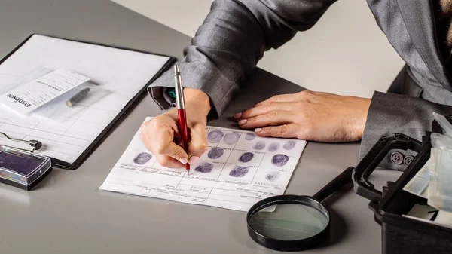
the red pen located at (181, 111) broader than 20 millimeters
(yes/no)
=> no
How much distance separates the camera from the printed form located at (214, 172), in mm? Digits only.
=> 1221
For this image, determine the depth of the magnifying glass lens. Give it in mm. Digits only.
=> 1097
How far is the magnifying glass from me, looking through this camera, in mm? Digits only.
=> 1101
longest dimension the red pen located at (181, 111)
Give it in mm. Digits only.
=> 141
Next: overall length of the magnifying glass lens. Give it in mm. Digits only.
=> 94
